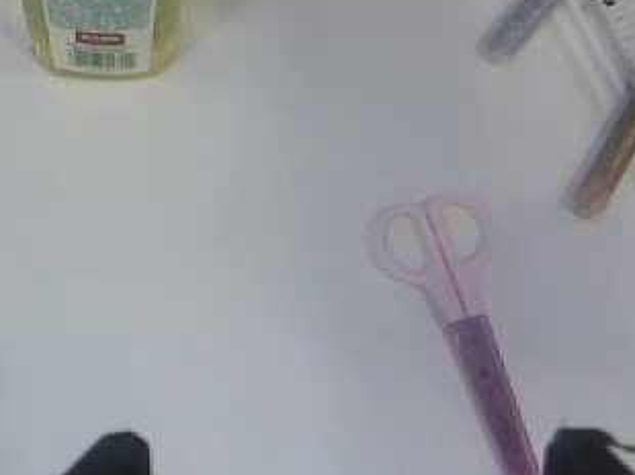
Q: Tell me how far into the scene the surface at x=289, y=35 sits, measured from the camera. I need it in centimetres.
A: 44.3 centimetres
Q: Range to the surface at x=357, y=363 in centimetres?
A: 40.0 centimetres
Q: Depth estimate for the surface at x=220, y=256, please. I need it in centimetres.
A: 40.5 centimetres
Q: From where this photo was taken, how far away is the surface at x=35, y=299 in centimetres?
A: 38.7 centimetres
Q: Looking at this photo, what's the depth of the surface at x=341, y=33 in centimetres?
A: 44.8 centimetres
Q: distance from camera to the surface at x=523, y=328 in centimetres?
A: 41.7 centimetres
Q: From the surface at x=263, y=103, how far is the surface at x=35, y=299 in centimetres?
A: 12.5 centimetres
